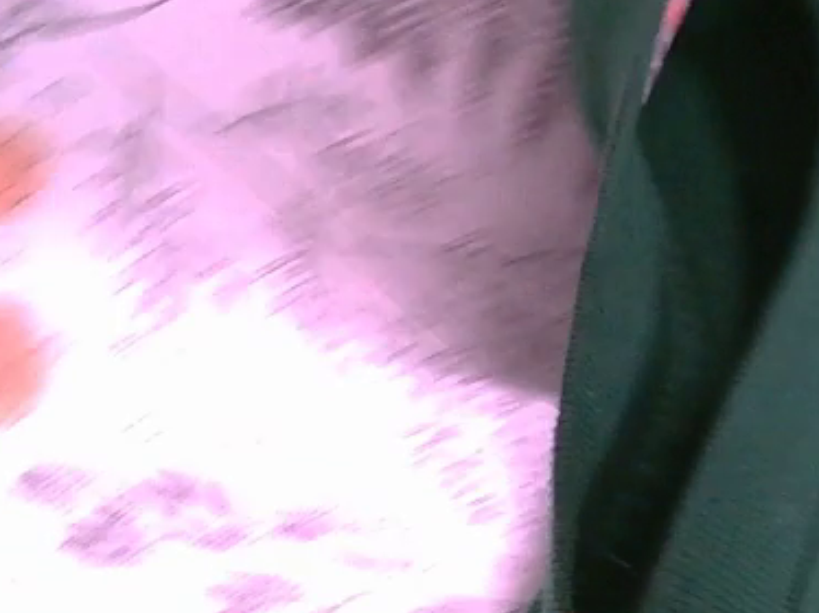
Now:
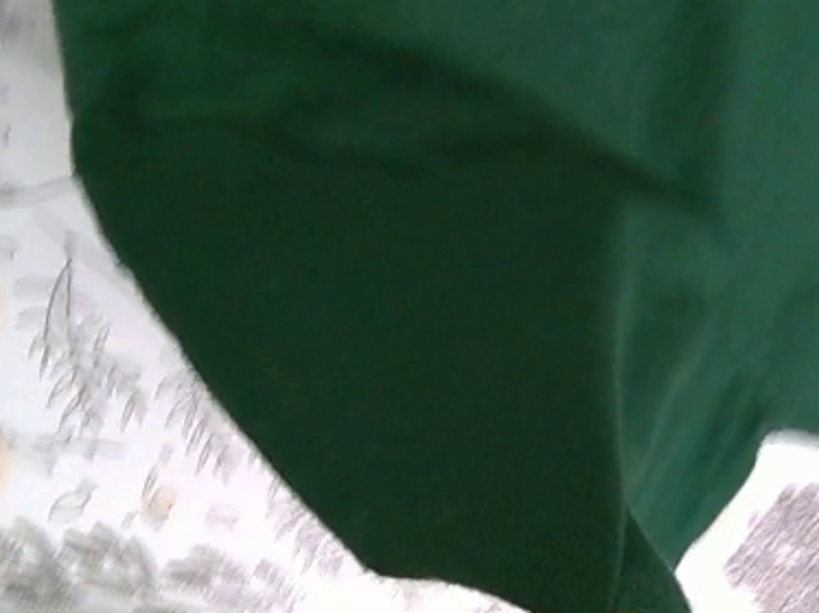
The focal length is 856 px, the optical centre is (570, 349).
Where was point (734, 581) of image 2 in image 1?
out of view
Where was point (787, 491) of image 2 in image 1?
out of view
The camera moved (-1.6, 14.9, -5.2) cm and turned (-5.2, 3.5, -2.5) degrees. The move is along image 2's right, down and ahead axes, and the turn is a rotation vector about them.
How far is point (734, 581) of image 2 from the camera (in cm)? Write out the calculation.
Match in image 1: out of view, so can't triangulate
Depth by eye ≈ 28.6 cm
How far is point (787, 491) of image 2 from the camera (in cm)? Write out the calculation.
Match in image 1: out of view, so can't triangulate
Depth by eye ≈ 28.8 cm
